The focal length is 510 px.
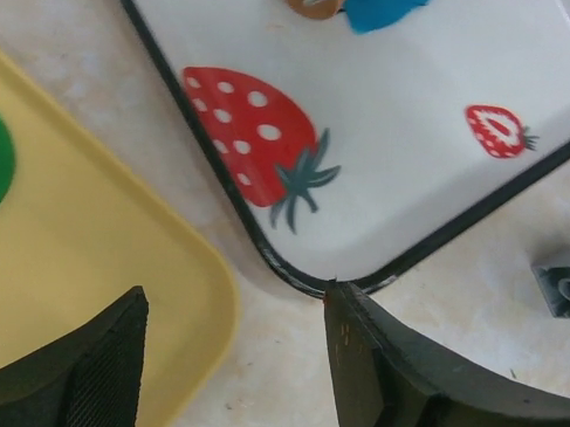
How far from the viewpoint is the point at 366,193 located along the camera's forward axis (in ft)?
0.828

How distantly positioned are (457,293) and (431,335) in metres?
0.026

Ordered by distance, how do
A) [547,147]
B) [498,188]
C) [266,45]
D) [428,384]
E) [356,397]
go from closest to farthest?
[428,384]
[356,397]
[266,45]
[498,188]
[547,147]

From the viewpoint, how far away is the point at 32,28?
0.210m

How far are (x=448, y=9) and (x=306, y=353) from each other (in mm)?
202

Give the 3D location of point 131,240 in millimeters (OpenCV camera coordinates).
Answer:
(-65, 11, 209)

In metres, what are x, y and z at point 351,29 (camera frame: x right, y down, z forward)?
(0.033, -0.094, 0.265)

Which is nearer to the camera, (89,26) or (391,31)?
(89,26)

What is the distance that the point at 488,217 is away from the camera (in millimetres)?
279

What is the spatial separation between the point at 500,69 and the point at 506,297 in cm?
12.7

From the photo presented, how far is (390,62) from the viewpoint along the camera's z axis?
0.885 ft

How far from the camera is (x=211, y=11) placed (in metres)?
0.239

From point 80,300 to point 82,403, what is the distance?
0.425 ft

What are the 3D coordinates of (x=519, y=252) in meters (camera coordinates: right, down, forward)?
(0.126, 0.021, 0.283)

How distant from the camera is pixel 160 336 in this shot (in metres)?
0.207

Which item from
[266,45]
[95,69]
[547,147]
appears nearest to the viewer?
[95,69]

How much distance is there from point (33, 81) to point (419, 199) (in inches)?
7.35

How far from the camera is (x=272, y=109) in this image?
24.2 cm

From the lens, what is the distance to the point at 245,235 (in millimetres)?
229

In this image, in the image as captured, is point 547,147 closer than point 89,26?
No

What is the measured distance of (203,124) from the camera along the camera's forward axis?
8.46 inches

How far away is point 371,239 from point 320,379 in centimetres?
7.1

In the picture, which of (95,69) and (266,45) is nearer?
(95,69)
